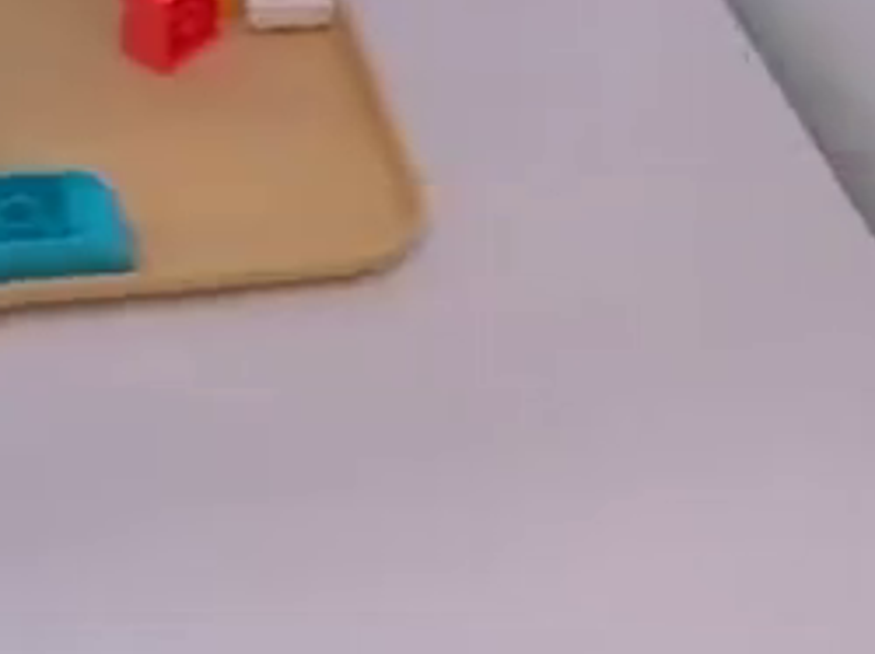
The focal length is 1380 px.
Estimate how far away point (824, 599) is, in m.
0.427
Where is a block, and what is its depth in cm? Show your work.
Pixel: (173, 1)
Edges: (124, 8), (218, 8)
Size in pixels = 218 - 124 = 94 px
Physical size ≈ 3.4 cm
Distance from the camera = focal length * physical size / size in pixels = 1380 * 3.4 / 94 = 49.9 cm
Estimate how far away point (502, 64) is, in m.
0.548
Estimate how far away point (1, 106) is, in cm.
46.7
